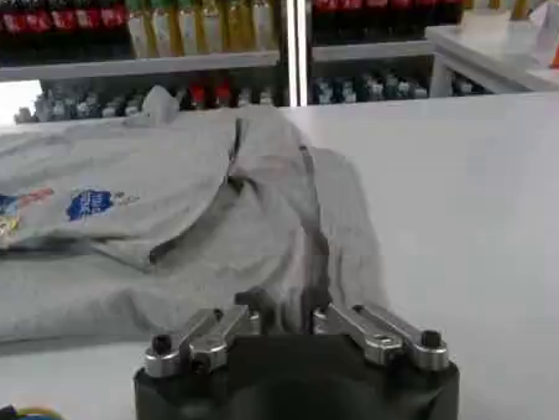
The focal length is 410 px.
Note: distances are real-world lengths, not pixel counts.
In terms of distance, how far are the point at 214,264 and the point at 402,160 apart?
0.715ft

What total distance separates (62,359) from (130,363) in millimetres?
39

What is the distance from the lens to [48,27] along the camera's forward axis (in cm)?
116.3

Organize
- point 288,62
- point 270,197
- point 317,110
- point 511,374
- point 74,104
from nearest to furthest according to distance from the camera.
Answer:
point 511,374 → point 270,197 → point 317,110 → point 288,62 → point 74,104

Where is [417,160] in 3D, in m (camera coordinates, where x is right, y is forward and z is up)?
(0.130, 0.390, 0.047)

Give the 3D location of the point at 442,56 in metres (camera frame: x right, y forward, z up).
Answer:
(0.401, 1.016, 0.378)

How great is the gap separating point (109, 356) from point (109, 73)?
1182 millimetres

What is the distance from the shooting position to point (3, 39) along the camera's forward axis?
1188mm

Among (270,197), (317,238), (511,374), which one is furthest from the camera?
(270,197)

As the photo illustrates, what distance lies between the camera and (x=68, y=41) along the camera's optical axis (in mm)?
1203

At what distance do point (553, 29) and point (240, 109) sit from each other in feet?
1.714

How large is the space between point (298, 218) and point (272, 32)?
1.022 meters

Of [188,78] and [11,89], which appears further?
[11,89]

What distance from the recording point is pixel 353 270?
0.256 m

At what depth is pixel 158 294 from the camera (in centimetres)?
23.7

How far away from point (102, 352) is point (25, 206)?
0.189 m

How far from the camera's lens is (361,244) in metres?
0.280

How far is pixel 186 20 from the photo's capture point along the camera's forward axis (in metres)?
1.164

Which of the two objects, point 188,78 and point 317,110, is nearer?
point 317,110

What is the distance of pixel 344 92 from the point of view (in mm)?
1301

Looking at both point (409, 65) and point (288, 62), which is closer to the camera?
point (288, 62)

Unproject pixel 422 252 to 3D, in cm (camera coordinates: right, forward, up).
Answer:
(9.5, 27.3, -2.8)

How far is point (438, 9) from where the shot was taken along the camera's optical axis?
117.0 cm
